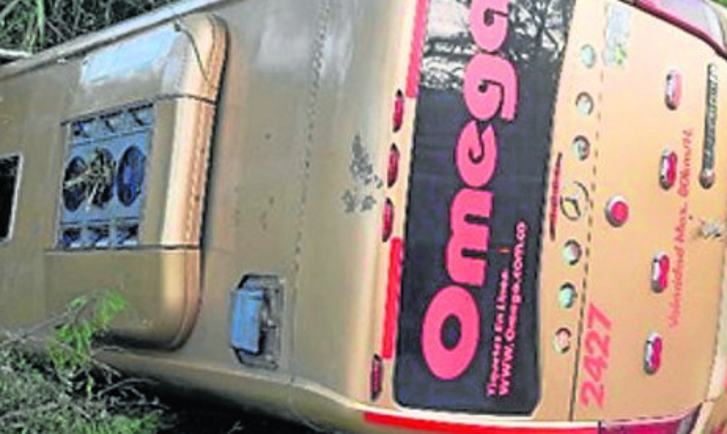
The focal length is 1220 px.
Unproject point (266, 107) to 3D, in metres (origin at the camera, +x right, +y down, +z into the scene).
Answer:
(-0.36, -0.41, 4.59)

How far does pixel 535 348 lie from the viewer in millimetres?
4204

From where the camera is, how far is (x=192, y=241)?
4.72m

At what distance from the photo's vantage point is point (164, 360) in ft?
16.0

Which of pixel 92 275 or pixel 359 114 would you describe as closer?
pixel 359 114

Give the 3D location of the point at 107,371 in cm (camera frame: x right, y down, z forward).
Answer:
(-102, 62, 496)

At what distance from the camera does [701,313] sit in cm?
463

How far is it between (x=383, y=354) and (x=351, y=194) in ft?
1.78

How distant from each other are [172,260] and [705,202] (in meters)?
2.05

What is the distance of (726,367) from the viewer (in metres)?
4.74

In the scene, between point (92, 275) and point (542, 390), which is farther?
point (92, 275)

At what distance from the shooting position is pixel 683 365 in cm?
457

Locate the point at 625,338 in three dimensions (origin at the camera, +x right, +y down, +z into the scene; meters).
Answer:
(0.95, 0.44, 4.41)

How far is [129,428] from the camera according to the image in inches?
180

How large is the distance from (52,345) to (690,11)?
9.22ft

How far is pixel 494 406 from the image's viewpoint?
414cm

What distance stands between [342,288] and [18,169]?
289cm

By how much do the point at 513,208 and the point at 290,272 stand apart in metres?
0.81

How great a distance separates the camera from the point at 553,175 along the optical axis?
427cm

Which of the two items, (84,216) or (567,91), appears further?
(84,216)

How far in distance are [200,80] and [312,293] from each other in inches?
44.9
